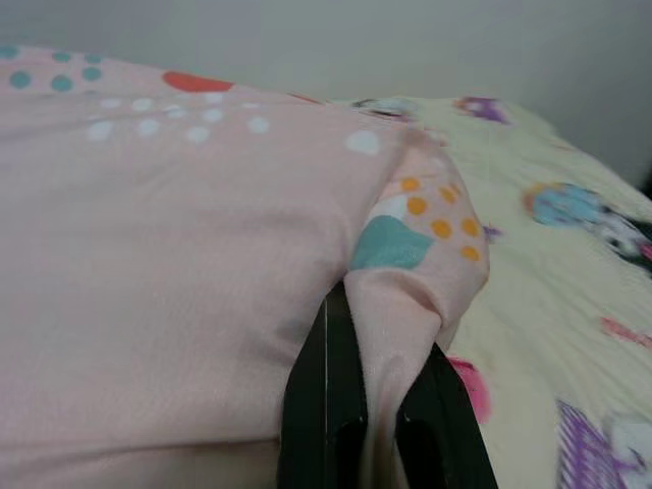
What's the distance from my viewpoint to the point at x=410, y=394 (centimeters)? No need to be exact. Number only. 7
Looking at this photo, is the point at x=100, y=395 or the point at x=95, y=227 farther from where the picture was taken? point at x=95, y=227
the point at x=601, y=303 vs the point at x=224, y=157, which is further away point at x=601, y=303
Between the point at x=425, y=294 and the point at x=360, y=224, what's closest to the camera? point at x=425, y=294
